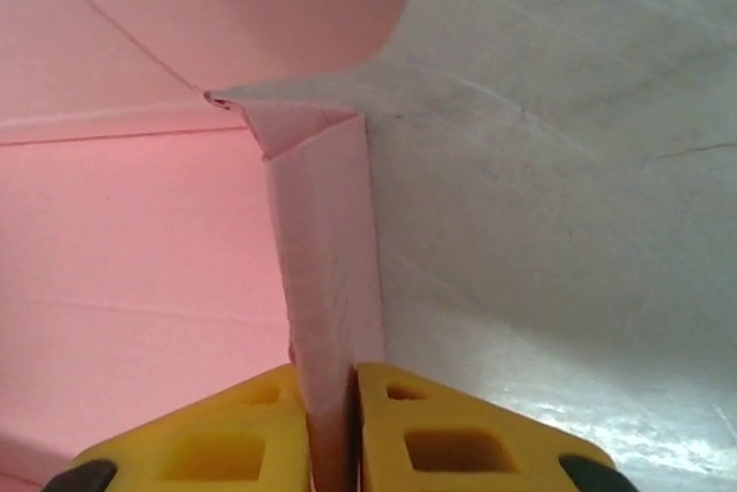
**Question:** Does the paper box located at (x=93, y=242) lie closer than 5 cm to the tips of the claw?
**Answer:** nope

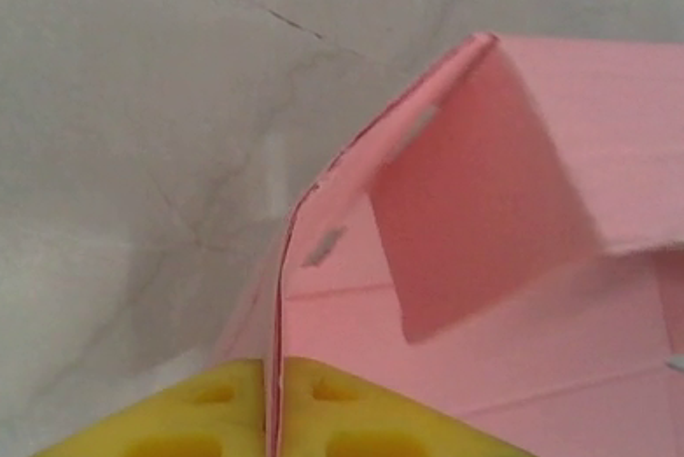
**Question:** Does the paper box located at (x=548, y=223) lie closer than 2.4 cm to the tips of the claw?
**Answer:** nope

